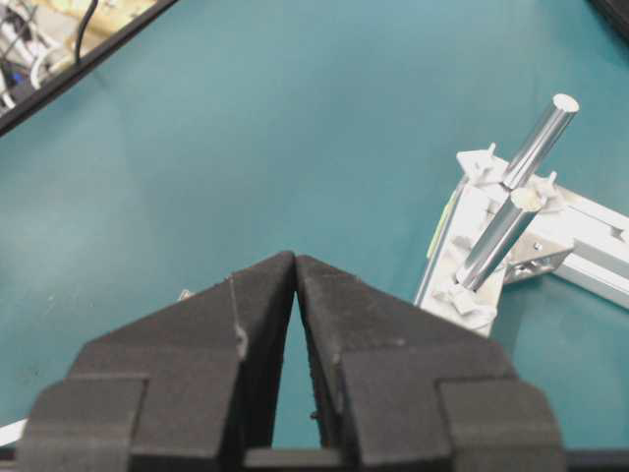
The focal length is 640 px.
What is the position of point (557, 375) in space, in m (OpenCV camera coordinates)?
(0.110, 0.058, 0.284)

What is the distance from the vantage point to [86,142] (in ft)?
1.016

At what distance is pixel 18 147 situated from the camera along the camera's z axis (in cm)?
29.8

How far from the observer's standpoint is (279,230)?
0.300 metres

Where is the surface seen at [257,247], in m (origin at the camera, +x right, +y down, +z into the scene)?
(-0.024, 0.001, 0.292)

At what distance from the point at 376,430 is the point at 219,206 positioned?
0.787 feet

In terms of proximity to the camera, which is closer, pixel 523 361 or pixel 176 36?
pixel 523 361

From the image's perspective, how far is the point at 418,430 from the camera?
7.1 cm

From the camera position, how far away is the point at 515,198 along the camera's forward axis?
23.1 cm

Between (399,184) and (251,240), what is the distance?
9.2cm

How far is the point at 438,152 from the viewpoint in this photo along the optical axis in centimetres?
36.1

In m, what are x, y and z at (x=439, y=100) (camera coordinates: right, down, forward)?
(0.080, -0.089, 0.393)

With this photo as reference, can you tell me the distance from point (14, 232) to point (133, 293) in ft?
0.189

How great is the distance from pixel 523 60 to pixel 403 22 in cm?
8.8

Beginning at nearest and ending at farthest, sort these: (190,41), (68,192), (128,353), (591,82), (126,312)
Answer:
(128,353), (126,312), (68,192), (190,41), (591,82)

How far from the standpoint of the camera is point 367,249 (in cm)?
30.5

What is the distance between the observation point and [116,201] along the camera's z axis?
291 mm

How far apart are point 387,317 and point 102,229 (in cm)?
20.9

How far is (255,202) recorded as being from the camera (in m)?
0.309

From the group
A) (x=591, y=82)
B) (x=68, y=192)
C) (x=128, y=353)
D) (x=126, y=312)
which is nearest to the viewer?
(x=128, y=353)

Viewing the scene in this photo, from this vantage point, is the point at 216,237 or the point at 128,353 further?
the point at 216,237

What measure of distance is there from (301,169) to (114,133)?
9.5 centimetres
